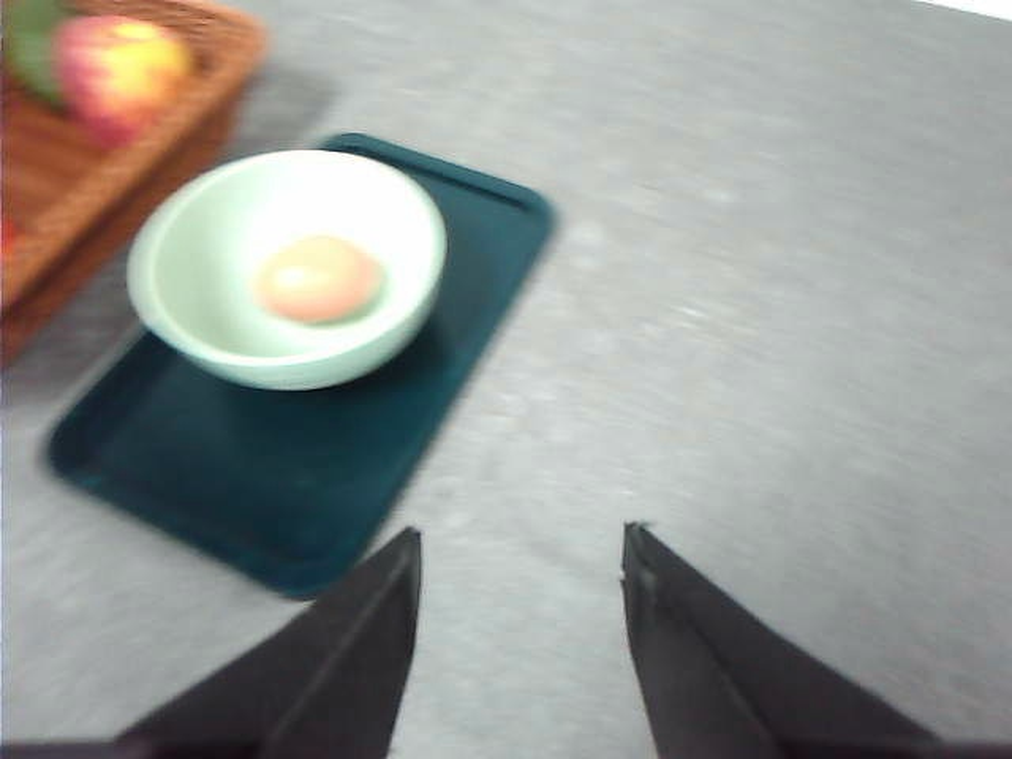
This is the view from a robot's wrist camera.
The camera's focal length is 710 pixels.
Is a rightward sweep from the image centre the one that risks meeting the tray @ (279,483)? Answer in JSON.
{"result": "no"}

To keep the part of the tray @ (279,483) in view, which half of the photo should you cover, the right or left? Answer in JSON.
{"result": "right"}

